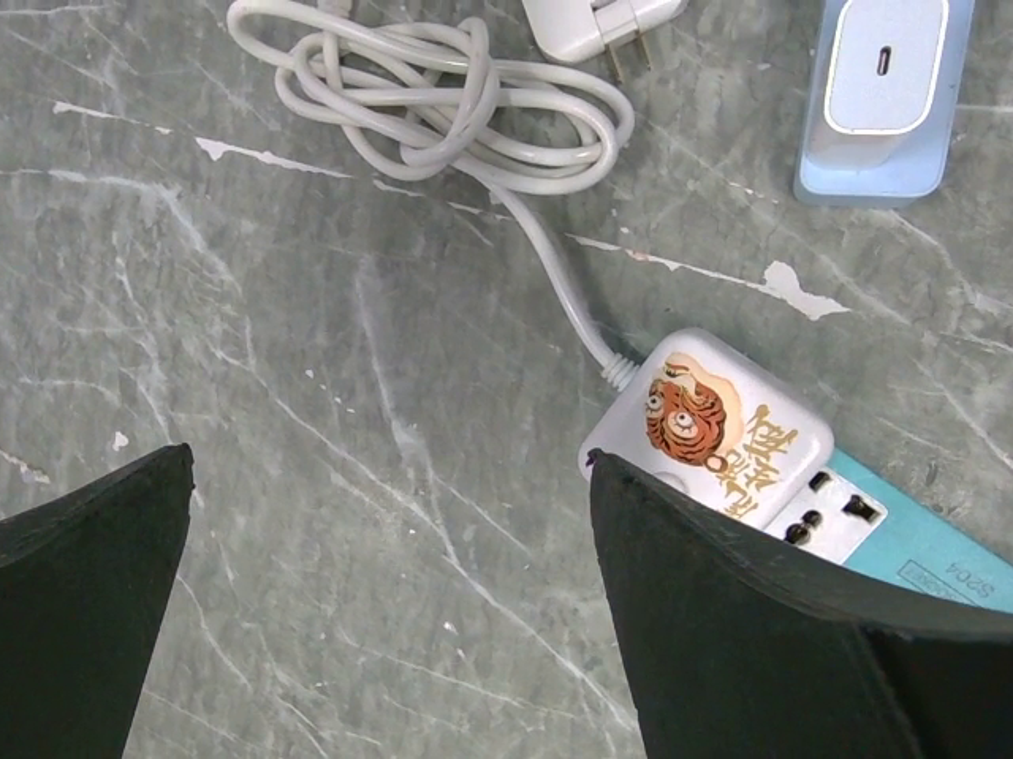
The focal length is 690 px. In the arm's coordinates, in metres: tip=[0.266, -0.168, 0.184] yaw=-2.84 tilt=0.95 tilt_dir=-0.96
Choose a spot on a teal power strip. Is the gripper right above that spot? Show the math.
Teal power strip: at (914, 554)
Spot straight below the gripper: (550, 424)
Error right in the image ≈ 0.132 m
Error up in the image ≈ -0.039 m
Image right, in the arm's axes = (cos(yaw), sin(yaw)) = (cos(-2.84), sin(-2.84)) = (-0.955, -0.297)
Image up, in the arm's axes = (-sin(yaw), cos(yaw)) = (0.297, -0.955)
Move = error right * image right + error up * image up = 0.132 * (-0.955, -0.297) + (-0.039) * (0.297, -0.955) = (-0.138, -0.002) m
Goal = tip + move = (0.266, -0.168) + (-0.138, -0.002) = (0.128, -0.170) m
Length of the move = sqrt((-0.138)^2 + (-0.002)^2) = 0.138 m
Lined up (within 0.02 m)? 0.138 >= 0.02, so no
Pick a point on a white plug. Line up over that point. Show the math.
White plug: at (564, 35)
Spot straight below the gripper: (550, 424)
Error right in the image ≈ 0.007 m
Error up in the image ≈ 0.168 m
Image right, in the arm's axes = (cos(yaw), sin(yaw)) = (cos(-2.84), sin(-2.84)) = (-0.955, -0.297)
Image up, in the arm's axes = (-sin(yaw), cos(yaw)) = (0.297, -0.955)
Move = error right * image right + error up * image up = 0.007 * (-0.955, -0.297) + 0.168 * (0.297, -0.955) = (0.043, -0.163) m
Goal = tip + move = (0.266, -0.168) + (0.043, -0.163) = (0.309, -0.331) m
Length of the move = sqrt(0.043^2 + (-0.163)^2) = 0.169 m
Already lined up (within 0.02 m)? 0.169 >= 0.02, so no
